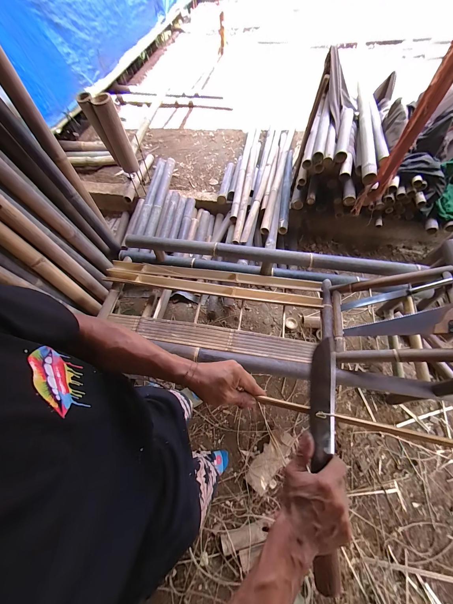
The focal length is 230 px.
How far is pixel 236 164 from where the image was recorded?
1859 mm

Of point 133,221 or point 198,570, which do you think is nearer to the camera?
point 198,570

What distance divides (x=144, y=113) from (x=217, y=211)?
134.3cm

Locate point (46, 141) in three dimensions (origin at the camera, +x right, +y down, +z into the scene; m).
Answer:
(-0.820, -0.730, 1.070)

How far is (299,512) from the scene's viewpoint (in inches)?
12.26

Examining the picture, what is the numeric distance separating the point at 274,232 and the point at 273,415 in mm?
1040

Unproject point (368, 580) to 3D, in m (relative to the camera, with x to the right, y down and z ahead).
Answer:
(0.561, 1.103, 0.930)

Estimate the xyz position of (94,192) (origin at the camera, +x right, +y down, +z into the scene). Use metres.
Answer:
(-0.959, -0.790, 1.702)

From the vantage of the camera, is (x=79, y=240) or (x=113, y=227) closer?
(x=79, y=240)

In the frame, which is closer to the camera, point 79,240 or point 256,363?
point 256,363

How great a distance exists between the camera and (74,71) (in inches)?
61.92

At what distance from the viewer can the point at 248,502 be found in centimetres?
105.0

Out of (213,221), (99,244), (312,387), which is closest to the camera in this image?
(312,387)

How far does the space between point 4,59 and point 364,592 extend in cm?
237.1

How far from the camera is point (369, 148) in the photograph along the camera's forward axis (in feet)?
4.235

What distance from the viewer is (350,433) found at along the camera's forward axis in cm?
117.7

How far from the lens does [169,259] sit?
1327mm

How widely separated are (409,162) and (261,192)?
0.872m

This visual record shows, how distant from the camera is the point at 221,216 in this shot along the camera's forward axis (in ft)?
5.626

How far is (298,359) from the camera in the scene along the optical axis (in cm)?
104.1

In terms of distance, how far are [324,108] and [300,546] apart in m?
2.011

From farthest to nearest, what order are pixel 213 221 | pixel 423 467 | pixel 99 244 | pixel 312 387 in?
pixel 213 221 → pixel 99 244 → pixel 423 467 → pixel 312 387

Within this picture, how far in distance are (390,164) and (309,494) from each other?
1310mm
